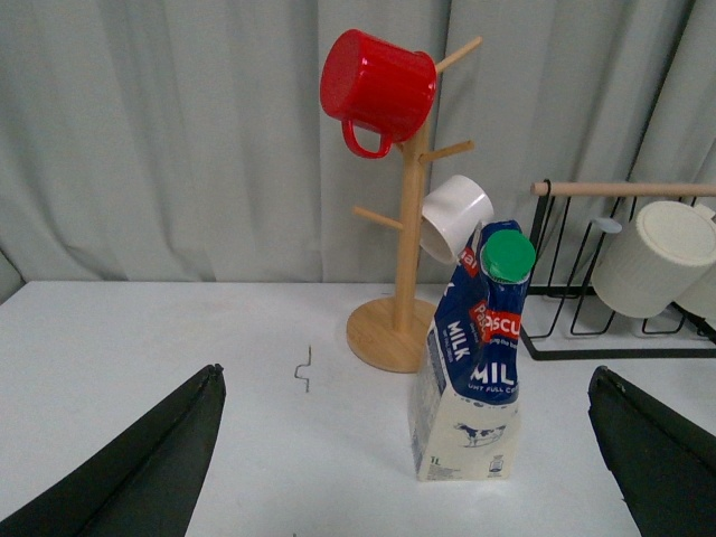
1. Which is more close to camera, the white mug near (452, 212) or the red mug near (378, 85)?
The red mug
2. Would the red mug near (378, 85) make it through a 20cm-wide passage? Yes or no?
Yes
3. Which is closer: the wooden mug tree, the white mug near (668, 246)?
The white mug
